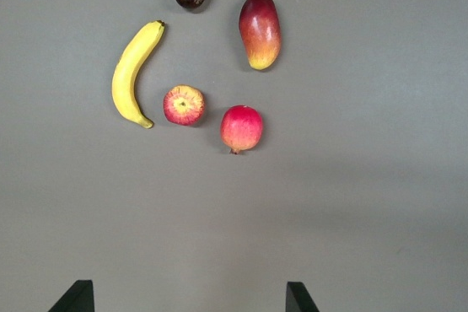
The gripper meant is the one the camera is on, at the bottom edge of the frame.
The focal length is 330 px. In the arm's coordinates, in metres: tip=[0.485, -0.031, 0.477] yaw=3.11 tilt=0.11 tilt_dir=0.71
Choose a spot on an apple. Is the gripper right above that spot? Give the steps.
Apple: pixel (184, 105)
Spot straight below the gripper: (224, 166)
Error right in the picture ~ -0.065 m
Error up in the picture ~ 0.116 m
Picture right, in the arm's axes = (cos(yaw), sin(yaw)) = (cos(3.11), sin(3.11)) = (-1.000, 0.032)
Picture up, in the arm's axes = (-sin(yaw), cos(yaw)) = (-0.032, -1.000)
Move = error right * picture right + error up * picture up = -0.065 * (-1.000, 0.032) + 0.116 * (-0.032, -1.000) = (0.061, -0.118) m
Goal = tip + move = (0.485, -0.031) + (0.061, -0.118) = (0.546, -0.149) m
Length of the move = sqrt(0.061**2 + (-0.118)**2) = 0.133 m
Lined up (within 0.02 m)? 0.133 >= 0.02, so no
